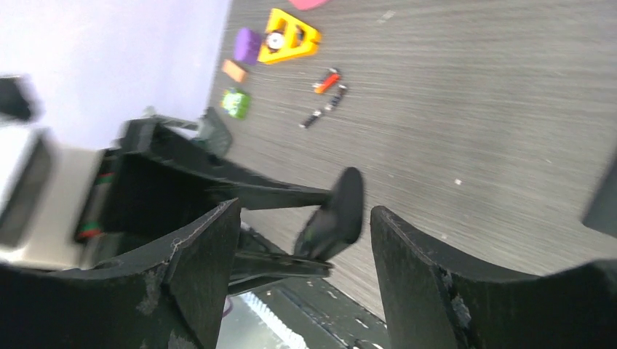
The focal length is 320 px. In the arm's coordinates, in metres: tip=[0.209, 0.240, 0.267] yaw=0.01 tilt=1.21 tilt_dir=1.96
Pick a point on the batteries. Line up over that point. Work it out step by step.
Batteries: at (328, 81)
Where the gripper would land: (333, 213)
Offset right in the image ≈ -0.180 m
Offset up in the image ≈ 0.213 m
Image right, in the arm's axes = (cos(yaw), sin(yaw)) = (cos(0.01), sin(0.01)) = (1.000, 0.010)
Image up, in the arm's axes = (-sin(yaw), cos(yaw)) = (-0.010, 1.000)
Move = offset right * image right + offset up * image up = -0.180 * (1.000, 0.010) + 0.213 * (-0.010, 1.000) = (-0.182, 0.211) m
Goal = tip + move = (0.209, 0.240) + (-0.182, 0.211) = (0.027, 0.451) m
Length of the move = sqrt((-0.182)^2 + 0.211^2) = 0.279 m
Lined up already (within 0.02 m)? 0.279 >= 0.02, so no
